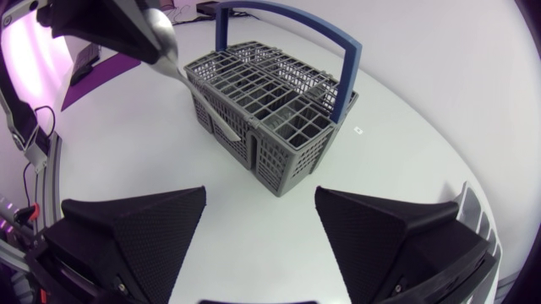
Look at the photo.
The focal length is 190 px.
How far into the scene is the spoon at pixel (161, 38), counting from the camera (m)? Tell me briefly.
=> Looks like 0.074 m.
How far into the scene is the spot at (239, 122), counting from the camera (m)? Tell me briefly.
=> Looks like 0.223 m.
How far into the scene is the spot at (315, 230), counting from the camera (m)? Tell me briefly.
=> Looks like 0.238 m.
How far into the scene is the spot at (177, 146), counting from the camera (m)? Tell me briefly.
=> Looks like 0.313 m.
